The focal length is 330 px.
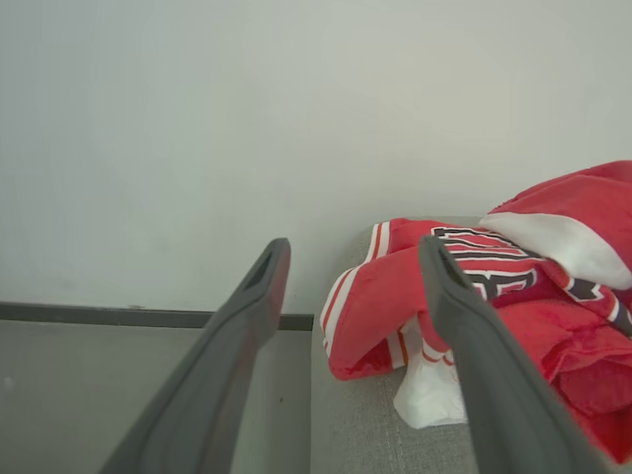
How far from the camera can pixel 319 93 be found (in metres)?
0.33

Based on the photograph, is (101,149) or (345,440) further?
(101,149)

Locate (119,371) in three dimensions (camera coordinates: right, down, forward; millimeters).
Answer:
(-311, 213, 526)

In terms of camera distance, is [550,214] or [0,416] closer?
[550,214]

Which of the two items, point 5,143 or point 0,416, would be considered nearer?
point 5,143

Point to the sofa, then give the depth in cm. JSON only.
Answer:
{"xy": [358, 450], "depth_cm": 21.6}

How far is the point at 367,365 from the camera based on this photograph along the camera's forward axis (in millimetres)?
229

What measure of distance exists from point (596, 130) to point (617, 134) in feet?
0.09

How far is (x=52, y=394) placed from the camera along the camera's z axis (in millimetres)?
488

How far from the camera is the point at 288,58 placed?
1.017ft

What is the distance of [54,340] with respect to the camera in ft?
1.82

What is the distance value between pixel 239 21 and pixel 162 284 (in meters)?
0.40

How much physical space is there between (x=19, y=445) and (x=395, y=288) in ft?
1.87

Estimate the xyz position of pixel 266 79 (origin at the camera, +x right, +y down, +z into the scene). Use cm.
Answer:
(-4.8, -15.7, 32.4)

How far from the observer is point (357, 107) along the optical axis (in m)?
0.34

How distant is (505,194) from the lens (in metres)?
0.40

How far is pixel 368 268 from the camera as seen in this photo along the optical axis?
0.21m

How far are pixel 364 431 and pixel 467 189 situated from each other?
0.31 m
